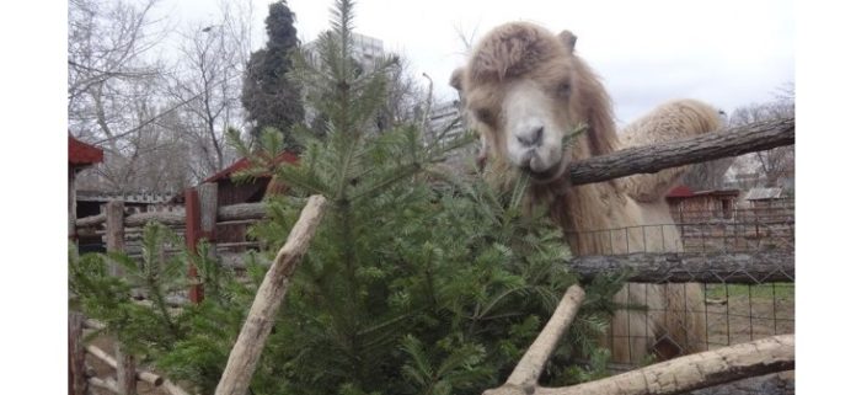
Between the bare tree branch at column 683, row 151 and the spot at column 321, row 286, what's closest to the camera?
the spot at column 321, row 286

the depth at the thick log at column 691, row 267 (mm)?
2854 mm

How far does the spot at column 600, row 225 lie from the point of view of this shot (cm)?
346.0 cm

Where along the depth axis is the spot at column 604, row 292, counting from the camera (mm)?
2921 mm

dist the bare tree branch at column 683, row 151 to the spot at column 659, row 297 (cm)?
91.6 cm

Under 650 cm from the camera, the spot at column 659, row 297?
yes

